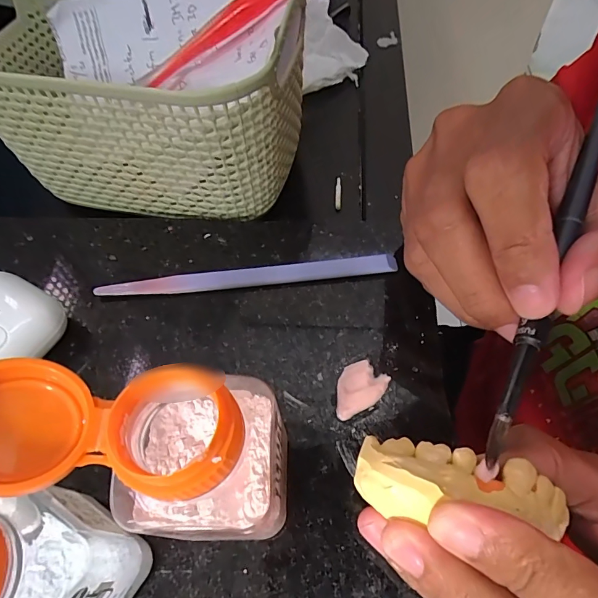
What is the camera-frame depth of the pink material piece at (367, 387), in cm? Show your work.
Opposite edges: (338, 419), (390, 377)
Actual size across the view ≈ 2.7 cm
Apparent size = sqrt((390 - 338)^2 + (419 - 377)^2) = 67 px
Focal length ≈ 400 px
Distance = focal length * actual size / apparent size = 400 * 2.7 / 67 = 16.1 cm
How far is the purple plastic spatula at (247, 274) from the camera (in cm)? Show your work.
Opposite edges: (94, 294), (396, 262)
Actual size across the view ≈ 14.3 cm
Apparent size = sqrt((396 - 94)^2 + (294 - 262)^2) = 304 px
Distance = focal length * actual size / apparent size = 400 * 14.3 / 304 = 18.8 cm
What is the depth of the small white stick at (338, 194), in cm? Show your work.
Opposite edges: (338, 176), (338, 211)
Actual size across the view ≈ 2.2 cm
Apparent size = 211 - 176 = 35 px
Distance = focal length * actual size / apparent size = 400 * 2.2 / 35 = 25.1 cm
